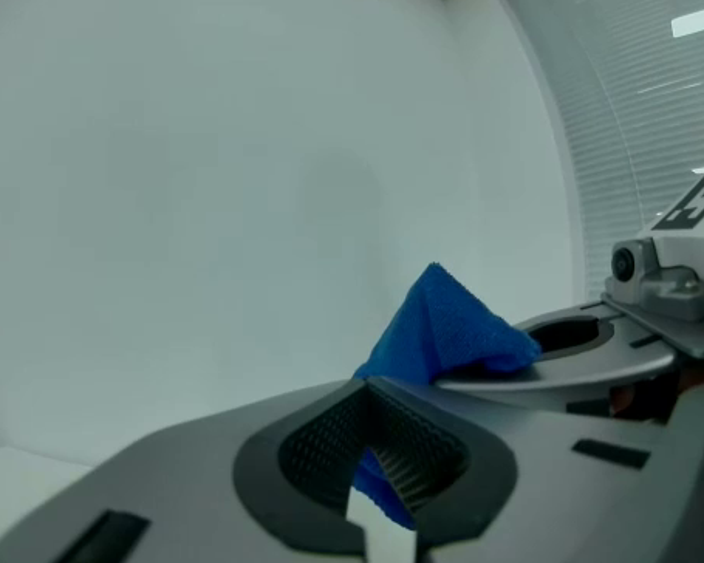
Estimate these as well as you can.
- As seen in the photo, which lies farther from the camera: point <543, 175> or point <195, 170>?
- Point <543, 175>.
- As seen in the photo, which lies farther from the camera: point <211, 375> or point <404, 228>?
- Point <404, 228>.
- As seen in the photo, which lies farther from the camera: point <339, 279> or point <359, 415>?
- Point <339, 279>.
- Give the depth of point <180, 194> relative to the camera. Give it in cm.
- Approximately 31.4 cm.
- Could you tell me how far apart point <211, 375> and point <195, 170> really are (cm)?
- Approximately 33.4 cm.
